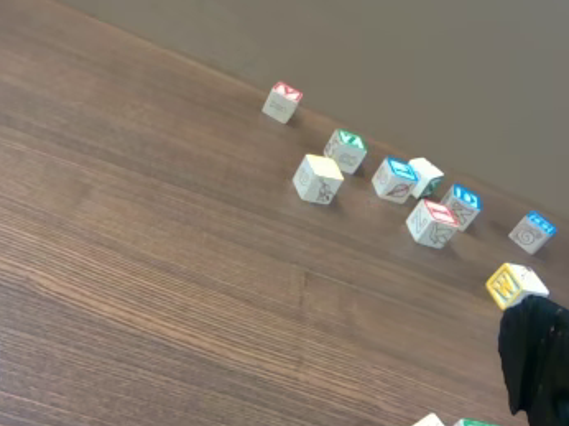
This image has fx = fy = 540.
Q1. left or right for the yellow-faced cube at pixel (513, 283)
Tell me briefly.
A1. The answer is right.

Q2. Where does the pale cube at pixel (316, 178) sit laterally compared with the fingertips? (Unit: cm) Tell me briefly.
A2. My estimate is 5.1 cm to the right.

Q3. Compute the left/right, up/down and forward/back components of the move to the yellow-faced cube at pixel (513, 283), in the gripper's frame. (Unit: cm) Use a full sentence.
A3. You'd move 21.6 cm to the right, 23.5 cm down and 27.6 cm forward.

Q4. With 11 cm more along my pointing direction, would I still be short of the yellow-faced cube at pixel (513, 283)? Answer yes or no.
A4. yes

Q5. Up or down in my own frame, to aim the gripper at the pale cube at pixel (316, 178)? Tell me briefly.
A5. Shift down.

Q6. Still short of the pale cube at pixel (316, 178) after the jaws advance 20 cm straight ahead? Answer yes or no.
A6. yes

